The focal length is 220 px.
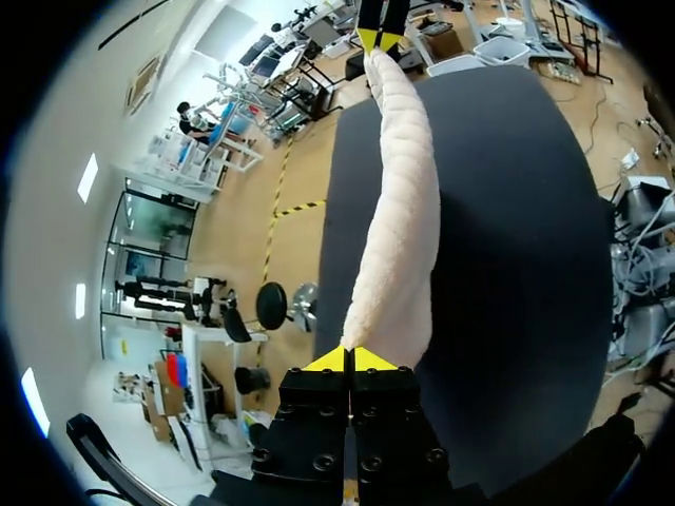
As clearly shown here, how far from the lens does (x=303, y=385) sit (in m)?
0.073

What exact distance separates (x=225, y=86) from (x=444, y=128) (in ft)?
8.862

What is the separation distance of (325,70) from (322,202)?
7.169 feet

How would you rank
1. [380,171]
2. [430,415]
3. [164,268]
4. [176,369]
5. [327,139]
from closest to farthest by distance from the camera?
[430,415]
[380,171]
[176,369]
[327,139]
[164,268]

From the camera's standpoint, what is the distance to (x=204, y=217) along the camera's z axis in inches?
130.31

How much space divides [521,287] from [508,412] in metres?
0.233

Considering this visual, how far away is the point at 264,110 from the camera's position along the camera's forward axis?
2001 millimetres

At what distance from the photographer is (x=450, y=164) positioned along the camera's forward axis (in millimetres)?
411

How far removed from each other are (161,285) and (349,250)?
2368 mm

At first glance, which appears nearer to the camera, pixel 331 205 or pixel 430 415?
pixel 430 415

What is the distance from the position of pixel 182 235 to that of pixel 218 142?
233.2 centimetres

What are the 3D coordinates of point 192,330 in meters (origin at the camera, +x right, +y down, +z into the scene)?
(-1.030, 0.465, 1.186)

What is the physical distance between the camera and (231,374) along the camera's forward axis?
6.085 ft

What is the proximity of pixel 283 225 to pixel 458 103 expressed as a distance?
5.489ft

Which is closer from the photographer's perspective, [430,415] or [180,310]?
[430,415]

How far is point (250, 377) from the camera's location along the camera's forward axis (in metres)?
1.410

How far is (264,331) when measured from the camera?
1723 millimetres

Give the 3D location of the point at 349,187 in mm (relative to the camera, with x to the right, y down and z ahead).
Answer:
(9, -194, 565)

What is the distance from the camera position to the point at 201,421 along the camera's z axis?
3.259 ft

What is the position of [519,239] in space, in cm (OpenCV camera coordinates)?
(30.9, -3.8, 31.1)

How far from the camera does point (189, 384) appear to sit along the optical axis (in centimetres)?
110.5

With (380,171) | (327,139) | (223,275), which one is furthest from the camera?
(223,275)

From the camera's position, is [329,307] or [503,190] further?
[329,307]
